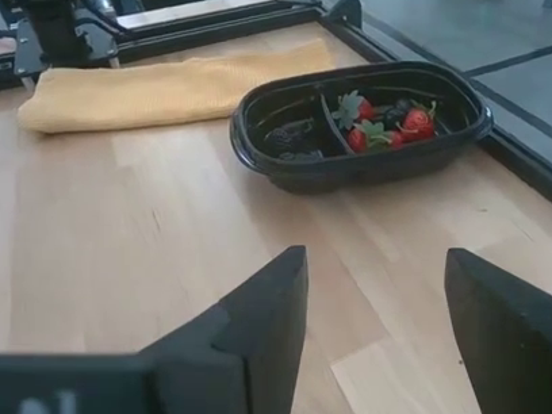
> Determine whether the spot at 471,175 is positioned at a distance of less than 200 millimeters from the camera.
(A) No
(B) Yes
(A)
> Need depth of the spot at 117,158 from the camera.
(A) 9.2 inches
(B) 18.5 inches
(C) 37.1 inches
(B)
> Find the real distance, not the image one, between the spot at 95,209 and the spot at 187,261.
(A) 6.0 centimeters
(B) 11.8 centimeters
(B)
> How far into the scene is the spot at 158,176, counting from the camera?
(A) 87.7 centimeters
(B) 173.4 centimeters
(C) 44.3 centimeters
(C)
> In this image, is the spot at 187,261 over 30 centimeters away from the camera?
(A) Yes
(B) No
(A)
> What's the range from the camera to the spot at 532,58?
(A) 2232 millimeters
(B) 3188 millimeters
(A)
